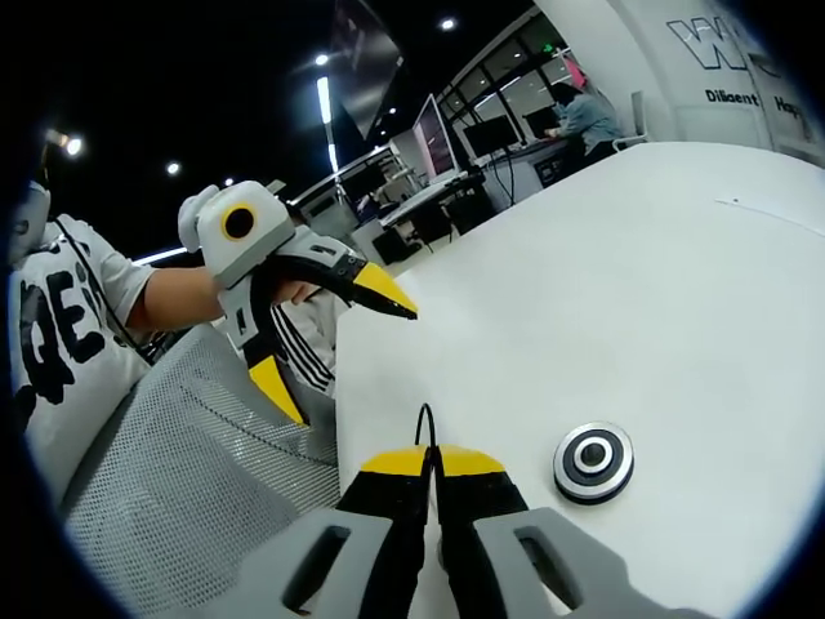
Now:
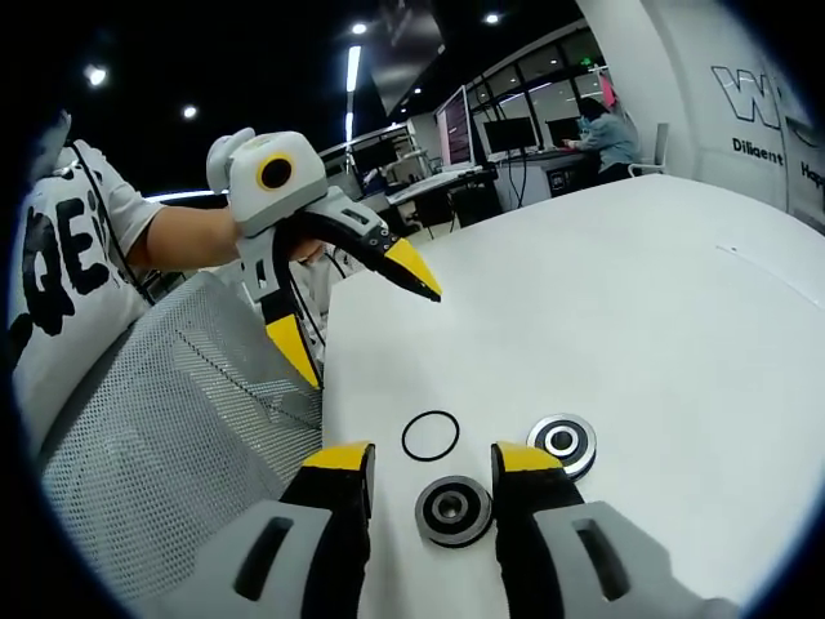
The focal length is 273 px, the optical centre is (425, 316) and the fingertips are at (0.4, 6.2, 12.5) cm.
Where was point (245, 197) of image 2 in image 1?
[216, 251]
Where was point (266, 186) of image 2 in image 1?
[232, 237]
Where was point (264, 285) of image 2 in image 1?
[245, 332]
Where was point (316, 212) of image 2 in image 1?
[286, 253]
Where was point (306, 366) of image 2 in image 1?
[290, 407]
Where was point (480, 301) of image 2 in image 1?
[483, 309]
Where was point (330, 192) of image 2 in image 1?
[298, 232]
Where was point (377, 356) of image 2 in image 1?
[378, 384]
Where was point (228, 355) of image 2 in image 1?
[236, 405]
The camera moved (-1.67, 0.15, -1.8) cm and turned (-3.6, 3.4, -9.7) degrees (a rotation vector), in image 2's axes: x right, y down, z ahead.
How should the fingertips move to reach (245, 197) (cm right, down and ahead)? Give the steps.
In image 1: (216, 251)
Lens distortion: too large to triangulate
Estimated depth ≈ 14.1 cm
Right of the camera ≈ -12.1 cm
Down from the camera ≈ -8.0 cm
Offset = (right, down, depth) - fingertips = (-12.1, -8.0, 14.1) - (0.4, 6.2, 12.5) = (-12.5, -14.2, 1.6) cm
Would closing now pinch that exact spot? no
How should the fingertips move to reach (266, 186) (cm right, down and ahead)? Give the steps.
In image 1: (232, 237)
Lens distortion: too large to triangulate
Estimated depth ≈ 14.5 cm
Right of the camera ≈ -10.7 cm
Down from the camera ≈ -8.7 cm
Offset = (right, down, depth) - fingertips = (-10.7, -8.7, 14.5) - (0.4, 6.2, 12.5) = (-11.1, -14.9, 2.0) cm
Would closing now pinch that exact spot? no
